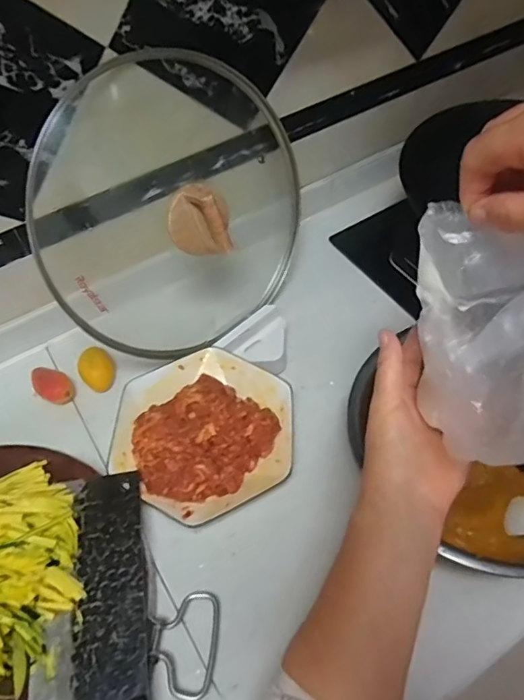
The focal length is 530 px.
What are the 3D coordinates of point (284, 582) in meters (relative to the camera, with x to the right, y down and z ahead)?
(0.022, 0.229, 0.522)

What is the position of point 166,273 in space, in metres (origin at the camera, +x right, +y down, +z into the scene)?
(-0.130, -0.104, 0.722)

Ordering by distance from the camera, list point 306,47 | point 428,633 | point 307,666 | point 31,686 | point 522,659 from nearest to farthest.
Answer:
1. point 307,666
2. point 31,686
3. point 428,633
4. point 306,47
5. point 522,659

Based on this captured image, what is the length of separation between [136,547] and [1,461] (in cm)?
18.8

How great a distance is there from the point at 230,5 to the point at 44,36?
189 mm

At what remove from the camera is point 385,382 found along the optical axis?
0.379m

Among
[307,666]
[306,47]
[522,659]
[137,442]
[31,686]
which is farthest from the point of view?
[522,659]

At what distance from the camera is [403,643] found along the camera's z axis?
31.2 centimetres

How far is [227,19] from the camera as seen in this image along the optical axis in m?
0.544

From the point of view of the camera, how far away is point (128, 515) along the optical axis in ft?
1.692

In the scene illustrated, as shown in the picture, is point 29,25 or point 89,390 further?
point 89,390

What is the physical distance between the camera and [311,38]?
24.26 inches

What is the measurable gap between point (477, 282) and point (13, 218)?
467mm

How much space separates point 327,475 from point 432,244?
12.72 inches

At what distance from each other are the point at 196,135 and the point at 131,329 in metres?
0.259

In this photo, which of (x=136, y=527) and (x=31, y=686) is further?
(x=136, y=527)

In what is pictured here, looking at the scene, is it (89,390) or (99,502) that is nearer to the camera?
(99,502)

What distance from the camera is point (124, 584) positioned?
0.475 m

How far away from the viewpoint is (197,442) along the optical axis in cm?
55.3

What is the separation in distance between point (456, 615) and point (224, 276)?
490 millimetres

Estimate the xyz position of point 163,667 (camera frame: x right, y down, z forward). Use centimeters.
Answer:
(-8.7, 27.9, 46.6)

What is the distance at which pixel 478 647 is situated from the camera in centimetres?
46.6

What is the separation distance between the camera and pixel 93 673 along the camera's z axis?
1.426ft
